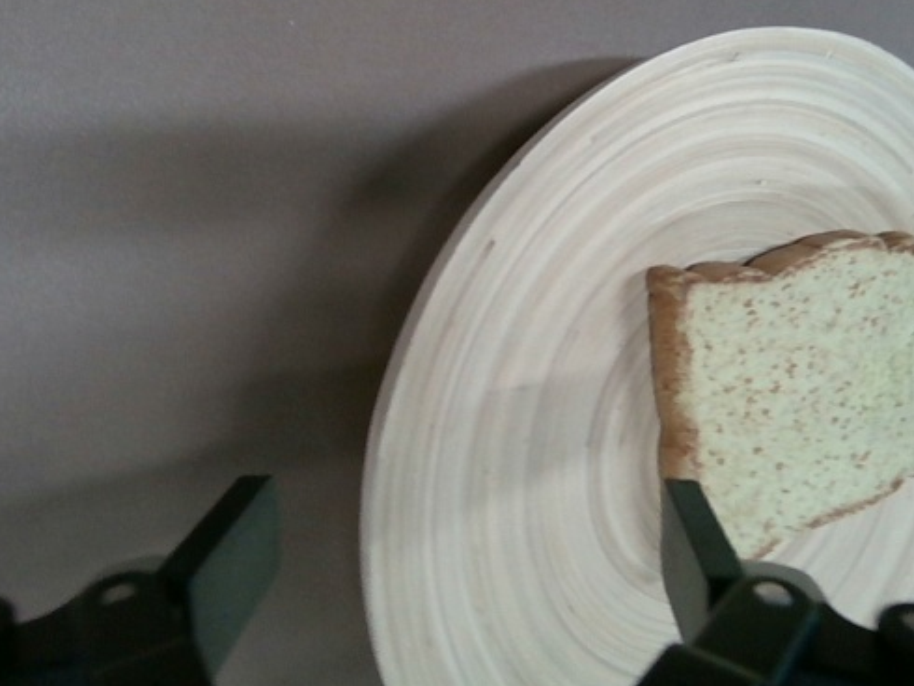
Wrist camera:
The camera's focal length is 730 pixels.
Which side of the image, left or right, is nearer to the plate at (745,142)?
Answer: right
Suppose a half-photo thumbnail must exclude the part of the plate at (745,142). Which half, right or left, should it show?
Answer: left
